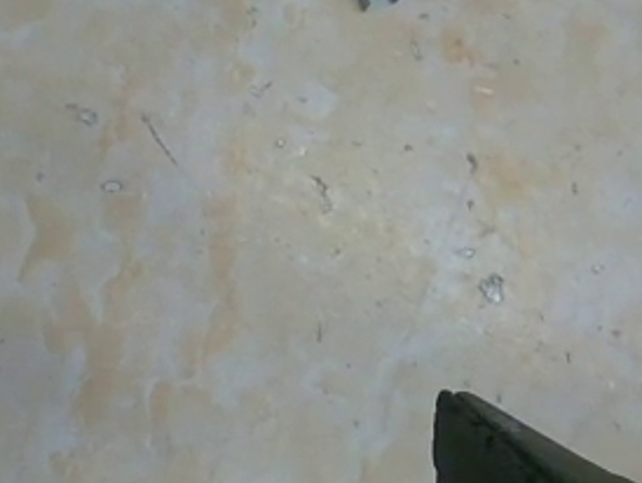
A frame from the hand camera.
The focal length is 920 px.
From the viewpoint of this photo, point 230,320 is 11.3 inches away.
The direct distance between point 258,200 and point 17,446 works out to 4.3 inches.
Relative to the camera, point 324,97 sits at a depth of 12.3 inches.
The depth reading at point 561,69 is 13.5 inches.
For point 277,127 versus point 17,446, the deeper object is point 277,127.
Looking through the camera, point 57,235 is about 10.9 inches away.
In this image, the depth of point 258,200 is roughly 11.8 inches.
